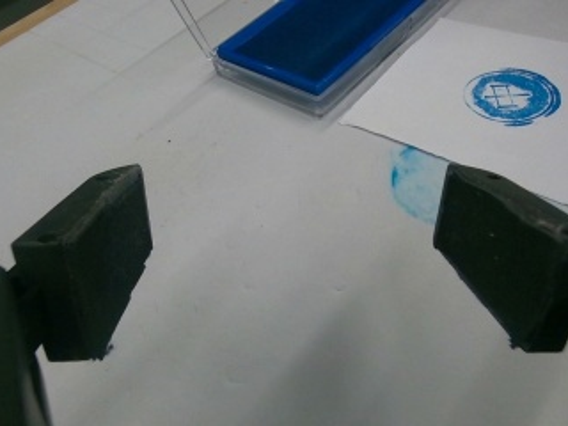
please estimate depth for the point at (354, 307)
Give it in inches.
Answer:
The depth is 5.7 in.
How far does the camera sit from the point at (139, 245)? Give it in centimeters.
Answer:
The camera is 9.8 cm from the point at (139, 245).
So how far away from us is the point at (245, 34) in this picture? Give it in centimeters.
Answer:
Approximately 24.3 cm.
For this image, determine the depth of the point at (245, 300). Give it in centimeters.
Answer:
Looks like 15.3 cm.
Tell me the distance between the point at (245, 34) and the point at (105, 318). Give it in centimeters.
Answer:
I get 21.3 cm.
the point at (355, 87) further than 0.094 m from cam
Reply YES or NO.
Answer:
YES
